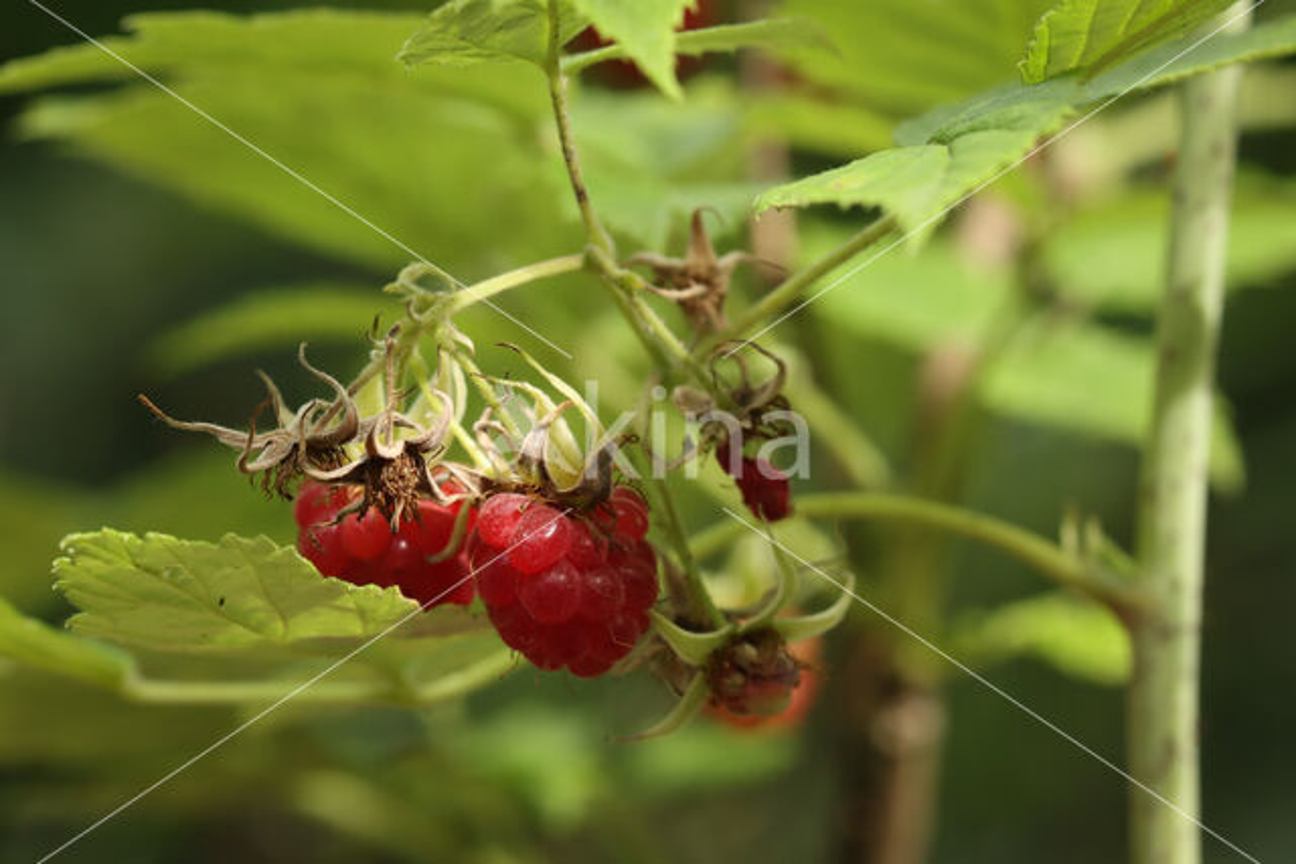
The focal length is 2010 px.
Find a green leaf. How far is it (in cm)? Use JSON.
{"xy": [221, 593], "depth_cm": 16.6}
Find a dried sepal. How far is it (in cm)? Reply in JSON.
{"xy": [288, 436], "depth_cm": 16.0}
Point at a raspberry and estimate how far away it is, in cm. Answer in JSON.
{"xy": [565, 579], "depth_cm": 15.9}
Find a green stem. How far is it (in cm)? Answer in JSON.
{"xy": [950, 525], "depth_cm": 18.5}
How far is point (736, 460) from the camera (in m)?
0.167
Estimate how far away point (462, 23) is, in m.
0.160
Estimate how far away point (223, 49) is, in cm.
21.7
